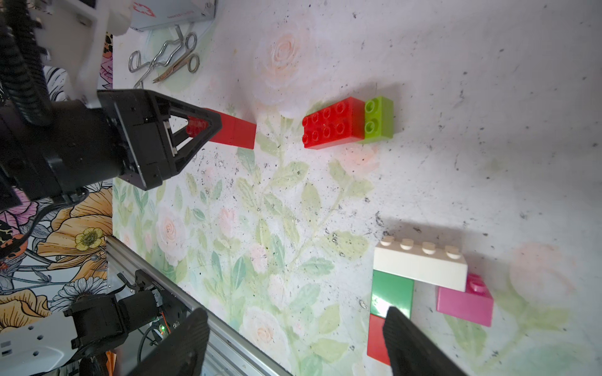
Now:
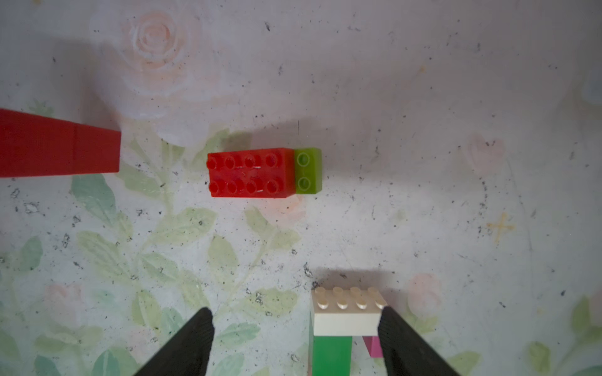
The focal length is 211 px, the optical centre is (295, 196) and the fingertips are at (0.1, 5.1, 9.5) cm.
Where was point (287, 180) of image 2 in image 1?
[354, 124]
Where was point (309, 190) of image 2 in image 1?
[374, 133]
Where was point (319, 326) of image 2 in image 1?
[378, 260]
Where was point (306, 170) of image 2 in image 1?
[372, 115]
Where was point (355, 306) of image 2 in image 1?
[420, 250]
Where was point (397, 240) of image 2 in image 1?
[491, 195]
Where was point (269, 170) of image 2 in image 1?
[338, 116]
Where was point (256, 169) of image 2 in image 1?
[330, 118]
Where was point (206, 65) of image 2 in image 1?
[310, 59]
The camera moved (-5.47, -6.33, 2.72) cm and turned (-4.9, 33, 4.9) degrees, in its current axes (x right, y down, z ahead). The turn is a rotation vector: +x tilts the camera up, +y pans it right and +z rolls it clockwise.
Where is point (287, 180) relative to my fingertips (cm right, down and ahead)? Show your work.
Same point in image 1: (354, 124)
Lens distortion: small
Corrected for the turn = (354, 124) rotated by (4.9, -33, -4.9) degrees = (221, 102)
Parallax in y = 102 - 180 = -78 px
Pixels from centre = 102 - 196 = -94 px
Depth = (focal length * move down - pixels from centre * move ahead) / parallax = (211 * (-6.33) - (-94) * 2.72) / (-78) = (-1335.63 - (-255.68)) / (-78) = -1079.95 / (-78) = 13.8 cm
Right of the camera = (x - centre x) * depth / focal length = (287 - 295) * 13.8 / 211 = -0.5 cm
Down from the camera = (y - centre y) * depth / focal length = (180 - 196) * 13.8 / 211 = -1.0 cm
From the fingertips = (right, down, depth) - fingertips = (-0.5, -1.0, 13.8) - (0.1, 5.1, 9.5) = (-0.6, -6.1, 4.3) cm
Is that point where the fingertips would close? no
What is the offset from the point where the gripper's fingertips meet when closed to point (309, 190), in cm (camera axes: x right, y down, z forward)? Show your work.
Same point in image 1: (374, 133)
Lens distortion: small
Corrected for the turn = (374, 133) rotated by (4.9, -33, -4.9) degrees = (242, 114)
Parallax in y = 114 - 190 = -76 px
Pixels from centre = 114 - 196 = -82 px
Depth = (focal length * move down - pixels from centre * move ahead) / parallax = (211 * (-6.33) - (-82) * 2.72) / (-76) = (-1335.63 - (-223.04)) / (-76) = -1112.59 / (-76) = 14.6 cm
Right of the camera = (x - centre x) * depth / focal length = (309 - 295) * 14.6 / 211 = 1.0 cm
Down from the camera = (y - centre y) * depth / focal length = (190 - 196) * 14.6 / 211 = -0.4 cm
From the fingertips = (right, down, depth) - fingertips = (1.0, -0.4, 14.6) - (0.1, 5.1, 9.5) = (0.9, -5.5, 5.1) cm
Is that point where the fingertips would close? no
